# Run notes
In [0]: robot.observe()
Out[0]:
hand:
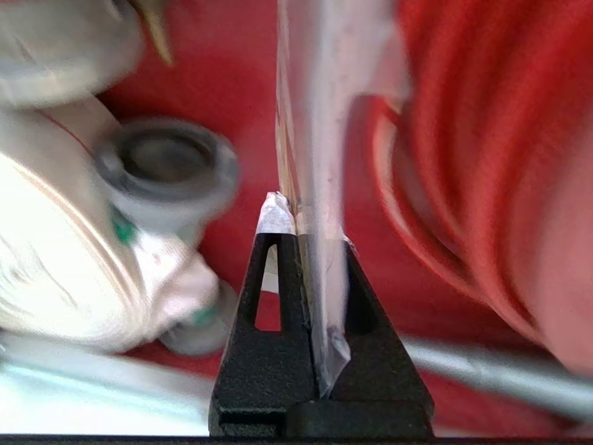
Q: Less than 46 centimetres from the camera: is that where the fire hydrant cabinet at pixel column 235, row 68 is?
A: Yes
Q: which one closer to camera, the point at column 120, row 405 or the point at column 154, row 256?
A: point at column 154, row 256
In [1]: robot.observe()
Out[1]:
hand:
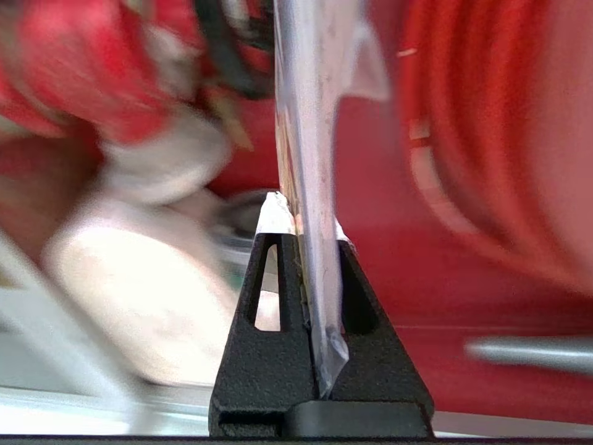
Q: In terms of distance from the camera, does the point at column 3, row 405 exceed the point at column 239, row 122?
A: Yes
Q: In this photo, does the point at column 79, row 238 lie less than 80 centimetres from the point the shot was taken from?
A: Yes
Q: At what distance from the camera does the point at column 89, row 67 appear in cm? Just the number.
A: 24.2
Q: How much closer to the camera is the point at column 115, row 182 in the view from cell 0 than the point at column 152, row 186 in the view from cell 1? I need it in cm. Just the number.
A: 4.2
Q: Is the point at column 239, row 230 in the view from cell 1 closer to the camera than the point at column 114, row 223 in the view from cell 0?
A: No
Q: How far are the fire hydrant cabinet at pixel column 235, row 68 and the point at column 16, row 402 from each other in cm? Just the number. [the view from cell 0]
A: 37.7
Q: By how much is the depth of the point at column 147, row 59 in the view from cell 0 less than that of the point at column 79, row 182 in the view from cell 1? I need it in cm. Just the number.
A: 14.6
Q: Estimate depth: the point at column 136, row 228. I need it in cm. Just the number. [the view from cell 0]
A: 29.9
